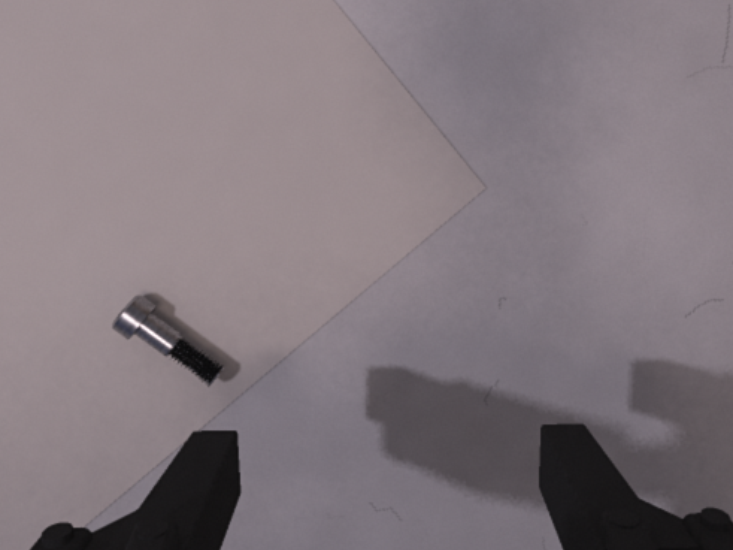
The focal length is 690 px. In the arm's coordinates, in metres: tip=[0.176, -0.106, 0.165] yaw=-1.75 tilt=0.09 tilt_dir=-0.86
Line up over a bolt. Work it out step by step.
Bolt: at (163, 338)
Going straight down, the gripper lands at: (377, 359)
Gap right in the image: about -0.063 m
Gap up in the image: about 0.013 m
Image right, in the arm's axes = (cos(yaw), sin(yaw)) = (cos(-1.75), sin(-1.75)) = (-0.178, -0.984)
Image up, in the arm's axes = (-sin(yaw), cos(yaw)) = (0.984, -0.178)
Move = gap right * image right + gap up * image up = -0.063 * (-0.178, -0.984) + 0.013 * (0.984, -0.178) = (0.024, 0.060) m
Target = tip + move = (0.176, -0.106) + (0.024, 0.060) = (0.200, -0.046) m
Distance to move = sqrt(0.024^2 + 0.060^2) = 0.065 m
Lined up before the move (within 0.02 m)? 0.065 >= 0.02, so no
